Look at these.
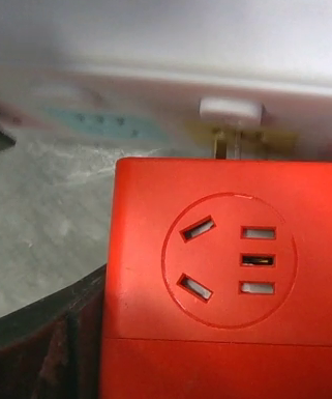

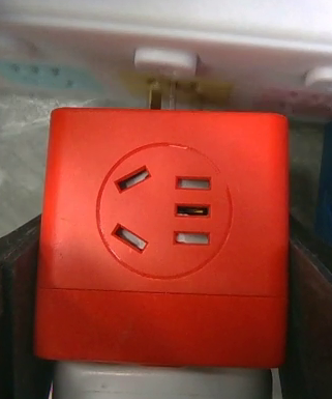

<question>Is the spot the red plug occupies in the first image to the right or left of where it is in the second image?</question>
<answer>right</answer>
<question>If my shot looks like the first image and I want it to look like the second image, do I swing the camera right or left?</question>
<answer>right</answer>
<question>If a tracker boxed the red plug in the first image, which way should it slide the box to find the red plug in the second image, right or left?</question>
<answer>left</answer>
